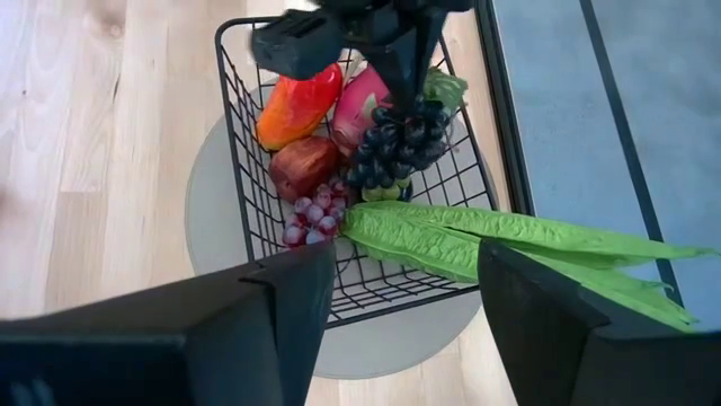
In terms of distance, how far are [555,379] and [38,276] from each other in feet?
1.478

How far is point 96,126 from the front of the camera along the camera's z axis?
403 millimetres

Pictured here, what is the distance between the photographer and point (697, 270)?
1633mm

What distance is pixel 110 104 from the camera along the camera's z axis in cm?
41.4

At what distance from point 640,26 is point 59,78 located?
256.7 centimetres

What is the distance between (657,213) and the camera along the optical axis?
1.607 meters

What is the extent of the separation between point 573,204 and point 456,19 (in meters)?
1.259

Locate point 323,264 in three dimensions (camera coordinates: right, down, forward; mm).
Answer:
(-8, 17, 96)

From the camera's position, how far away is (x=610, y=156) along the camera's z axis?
164.8cm

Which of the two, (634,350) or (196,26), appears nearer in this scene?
(634,350)

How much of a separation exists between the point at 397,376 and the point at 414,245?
164 millimetres

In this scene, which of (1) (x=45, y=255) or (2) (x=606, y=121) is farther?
(2) (x=606, y=121)

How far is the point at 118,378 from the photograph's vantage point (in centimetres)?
3.8

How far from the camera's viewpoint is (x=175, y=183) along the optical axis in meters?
0.403

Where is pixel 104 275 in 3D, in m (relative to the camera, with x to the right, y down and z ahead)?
(-0.254, 0.076, 0.363)

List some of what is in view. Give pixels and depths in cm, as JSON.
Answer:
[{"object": "long green leafy stalk", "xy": [513, 226], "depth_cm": 30.3}, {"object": "red-orange mango", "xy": [299, 103], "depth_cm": 36.7}, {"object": "pink dragon fruit", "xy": [363, 99], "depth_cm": 36.1}, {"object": "red round fruit", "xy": [302, 165], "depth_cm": 36.3}]

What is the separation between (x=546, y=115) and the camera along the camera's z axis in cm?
164.4

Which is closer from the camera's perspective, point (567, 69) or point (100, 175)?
point (100, 175)
